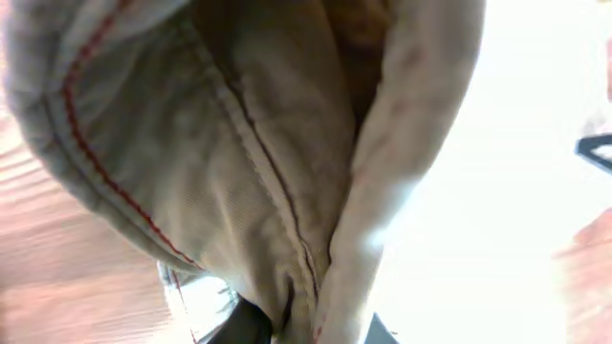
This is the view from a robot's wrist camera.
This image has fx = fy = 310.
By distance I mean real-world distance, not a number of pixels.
distance from point 486,254 to point 96,245:
38.0 centimetres
point 85,238 range from camera:
23.6 centimetres
point 486,254 compared to point 60,220, nearer:
point 60,220
point 570,319 depth value:
39.4 centimetres
point 61,306 distance from lens:
23.6 centimetres
camera range to point 96,245:
23.8 centimetres
point 516,329 z distance from camera:
36.9 centimetres
